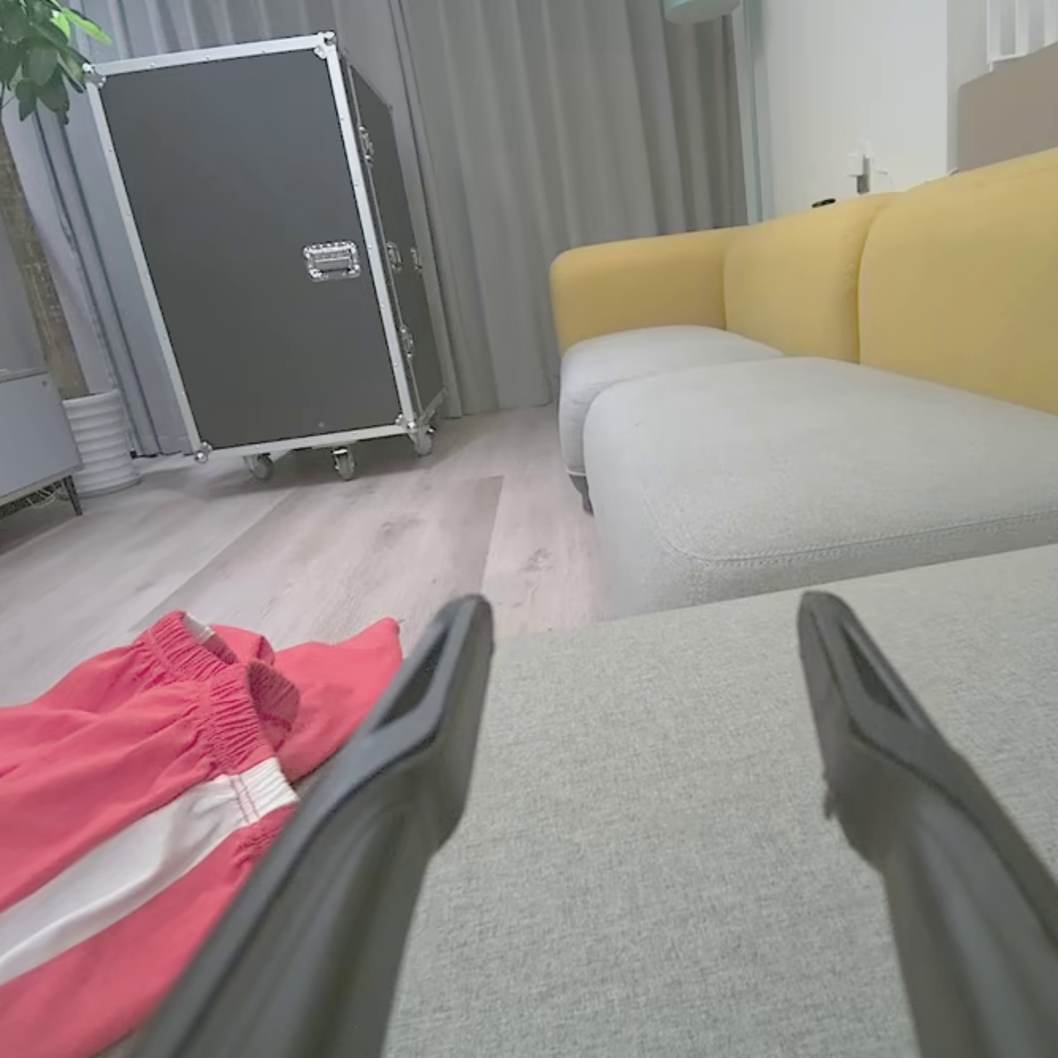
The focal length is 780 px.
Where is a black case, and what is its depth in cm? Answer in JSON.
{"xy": [260, 253], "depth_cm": 236.5}
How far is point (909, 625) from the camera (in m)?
0.414
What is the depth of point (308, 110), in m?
2.255
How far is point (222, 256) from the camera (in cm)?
235.3
